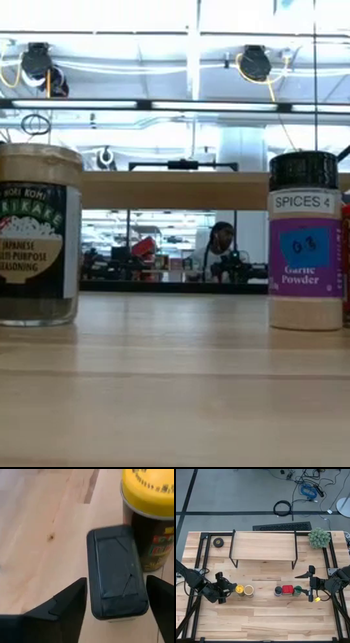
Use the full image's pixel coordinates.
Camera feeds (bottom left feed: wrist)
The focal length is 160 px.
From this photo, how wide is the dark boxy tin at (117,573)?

3.2 cm

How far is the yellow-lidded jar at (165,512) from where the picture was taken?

8.0 cm

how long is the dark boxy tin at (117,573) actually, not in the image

5.7 cm

